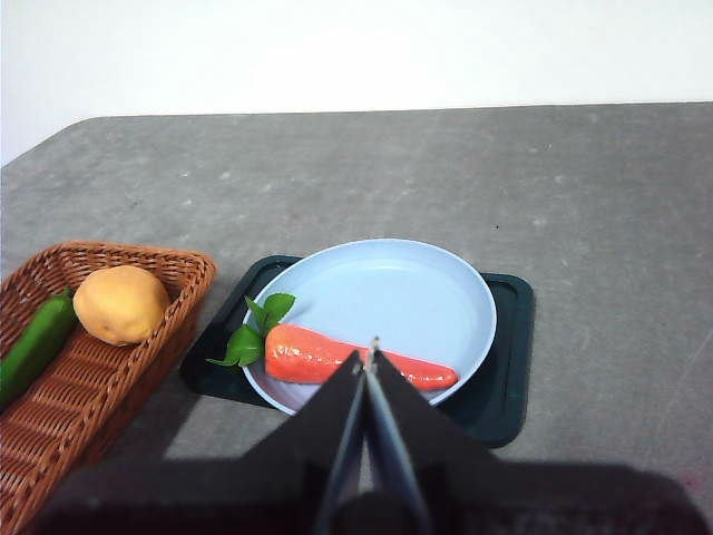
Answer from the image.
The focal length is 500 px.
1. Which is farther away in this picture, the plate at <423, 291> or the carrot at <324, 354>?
The plate.
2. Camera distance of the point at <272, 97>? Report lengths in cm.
The point at <272, 97> sits about 81.2 cm away.
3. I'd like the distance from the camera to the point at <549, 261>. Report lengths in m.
Roughly 0.452 m from the viewpoint.
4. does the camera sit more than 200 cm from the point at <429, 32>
No.
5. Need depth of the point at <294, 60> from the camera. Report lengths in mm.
The camera is 761 mm from the point at <294, 60>.
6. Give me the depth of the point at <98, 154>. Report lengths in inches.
Depth: 31.9 in.
